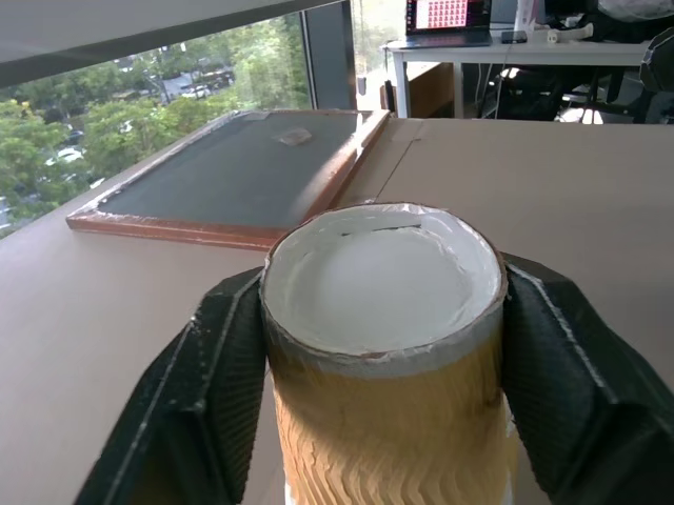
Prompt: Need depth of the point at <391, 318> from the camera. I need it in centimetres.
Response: 8.0 cm

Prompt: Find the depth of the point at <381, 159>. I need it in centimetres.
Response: 54.5 cm

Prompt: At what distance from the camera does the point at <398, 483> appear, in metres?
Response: 0.080 m

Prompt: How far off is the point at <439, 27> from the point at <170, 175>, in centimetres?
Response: 105.1 cm

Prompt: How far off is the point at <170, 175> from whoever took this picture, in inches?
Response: 21.5 in

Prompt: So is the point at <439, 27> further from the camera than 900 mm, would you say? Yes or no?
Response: yes

